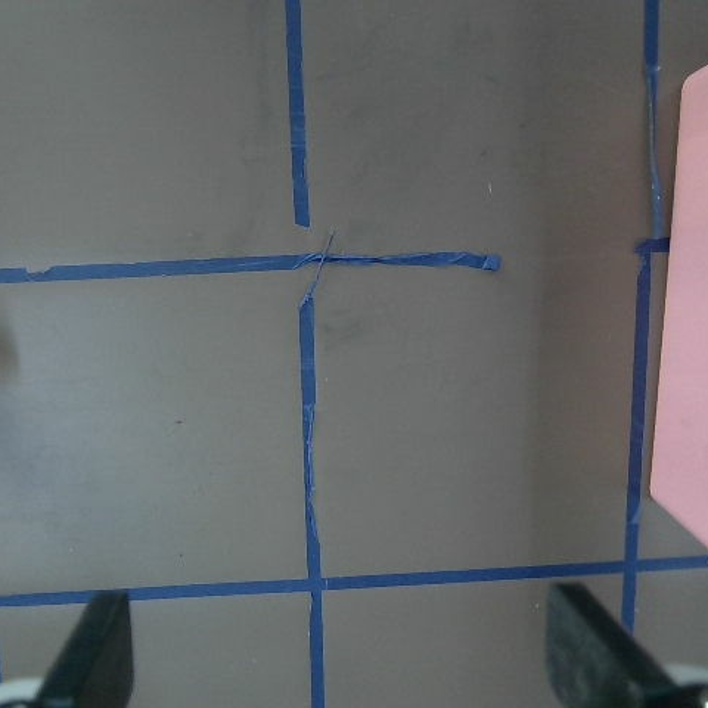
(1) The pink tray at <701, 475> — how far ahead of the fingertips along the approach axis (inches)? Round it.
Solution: 11 in.
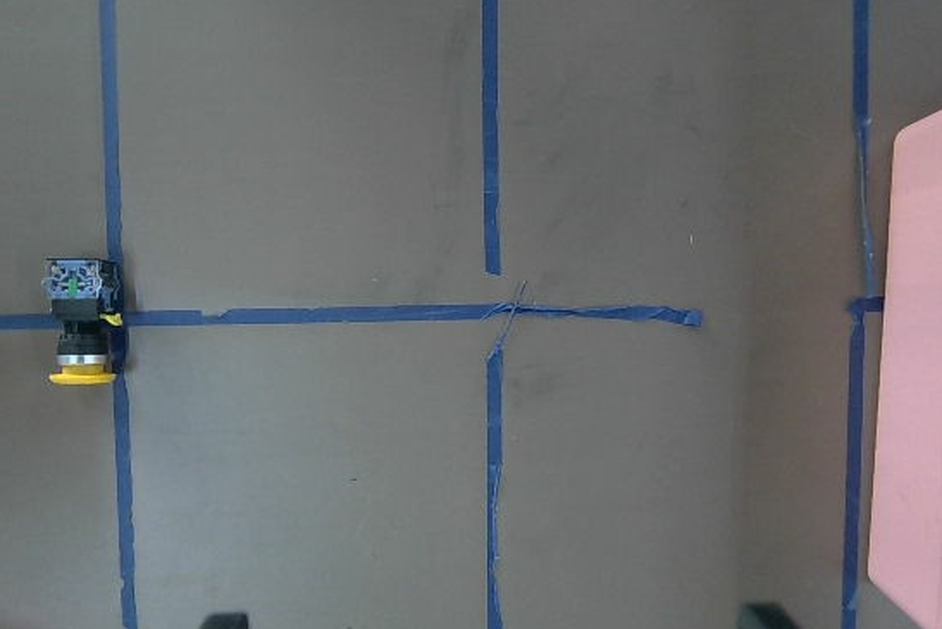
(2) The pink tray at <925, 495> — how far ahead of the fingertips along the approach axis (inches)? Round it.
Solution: 12 in.
